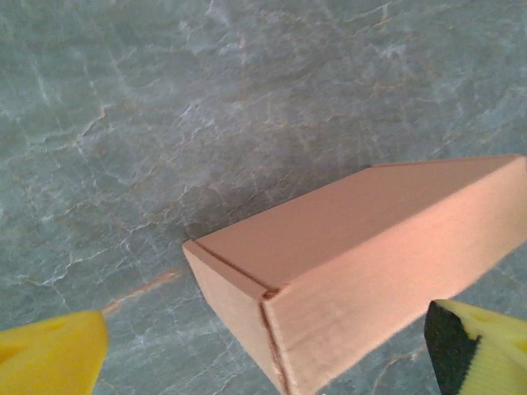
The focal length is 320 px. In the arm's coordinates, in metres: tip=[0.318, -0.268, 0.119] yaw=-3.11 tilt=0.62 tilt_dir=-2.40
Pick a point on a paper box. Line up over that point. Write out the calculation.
Paper box: at (317, 277)
Where the gripper would land: (250, 307)
Offset right in the picture ≈ 0.021 m
Offset up in the picture ≈ 0.007 m
Picture right, in the arm's axes = (cos(yaw), sin(yaw)) = (cos(-3.11), sin(-3.11)) = (-1.000, -0.032)
Picture up, in the arm's axes = (-sin(yaw), cos(yaw)) = (0.032, -1.000)
Move = offset right × picture right + offset up × picture up = 0.021 × (-1.000, -0.032) + 0.007 × (0.032, -1.000) = (-0.021, -0.008) m
New position = tip + move = (0.318, -0.268) + (-0.021, -0.008) = (0.297, -0.276) m
Length of the move = √((-0.021)² + (-0.008)²) = 0.022 m
Lined up before moving (within 0.02 m)? 0.022 ≥ 0.02, so no
